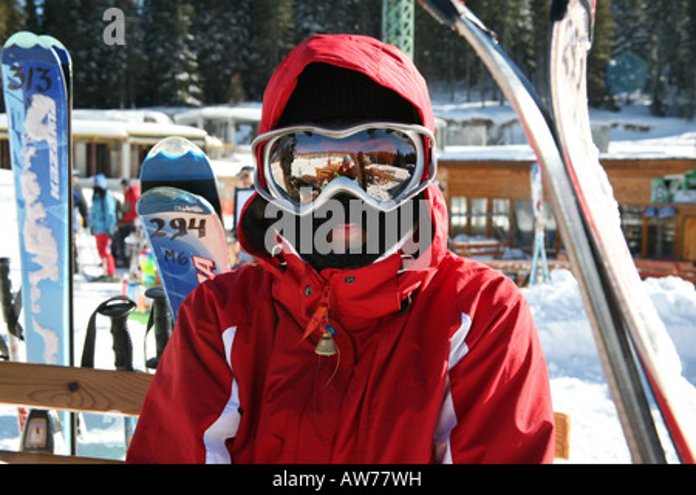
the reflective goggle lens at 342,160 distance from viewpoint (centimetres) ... 100.5
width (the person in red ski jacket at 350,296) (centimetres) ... 43.1
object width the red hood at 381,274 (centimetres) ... 19.1
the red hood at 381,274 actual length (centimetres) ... 29.9
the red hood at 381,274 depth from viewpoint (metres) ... 0.943
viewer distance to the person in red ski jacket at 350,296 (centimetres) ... 94.6
